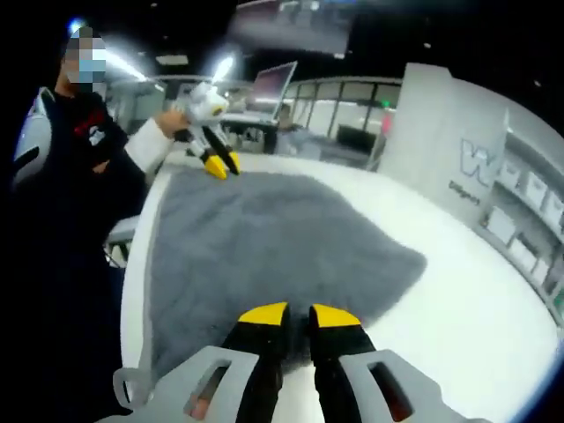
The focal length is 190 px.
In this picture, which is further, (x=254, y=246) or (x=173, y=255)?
(x=254, y=246)

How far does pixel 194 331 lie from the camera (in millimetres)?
97

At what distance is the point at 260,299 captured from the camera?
5.31 inches

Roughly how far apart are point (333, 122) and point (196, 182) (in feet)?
14.42

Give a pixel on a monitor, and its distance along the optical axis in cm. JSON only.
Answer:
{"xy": [272, 87], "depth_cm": 58.7}

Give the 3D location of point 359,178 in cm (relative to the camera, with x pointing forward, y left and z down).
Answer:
(72.2, -27.3, -16.7)

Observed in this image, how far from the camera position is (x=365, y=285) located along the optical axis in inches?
6.89

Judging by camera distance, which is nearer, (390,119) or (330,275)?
(330,275)

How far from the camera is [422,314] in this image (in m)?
0.15

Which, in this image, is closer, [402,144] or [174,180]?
[174,180]

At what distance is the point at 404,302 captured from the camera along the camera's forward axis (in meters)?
0.17

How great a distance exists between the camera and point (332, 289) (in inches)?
6.37

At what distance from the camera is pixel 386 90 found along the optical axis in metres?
2.67

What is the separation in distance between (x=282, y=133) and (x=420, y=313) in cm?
275.9

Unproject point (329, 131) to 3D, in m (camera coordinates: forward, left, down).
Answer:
(4.065, -0.854, -2.089)

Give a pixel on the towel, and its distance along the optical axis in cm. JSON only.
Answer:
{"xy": [265, 238], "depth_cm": 20.6}

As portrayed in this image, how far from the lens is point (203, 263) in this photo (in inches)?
5.85

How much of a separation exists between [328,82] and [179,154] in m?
4.84

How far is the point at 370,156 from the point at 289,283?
111.37 inches
